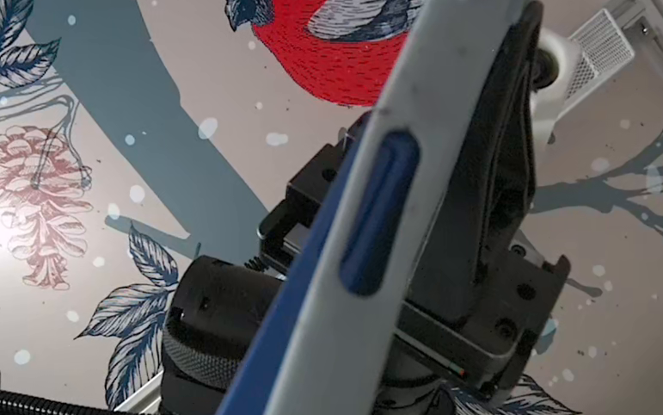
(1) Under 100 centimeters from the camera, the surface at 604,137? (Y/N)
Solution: Y
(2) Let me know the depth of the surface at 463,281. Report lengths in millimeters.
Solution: 163 millimeters
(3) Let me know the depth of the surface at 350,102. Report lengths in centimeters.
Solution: 67.4 centimeters
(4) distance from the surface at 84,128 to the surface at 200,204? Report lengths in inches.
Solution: 5.7 inches
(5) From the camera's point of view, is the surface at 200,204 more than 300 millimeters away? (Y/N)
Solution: Y
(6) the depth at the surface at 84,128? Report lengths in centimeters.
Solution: 67.9 centimeters
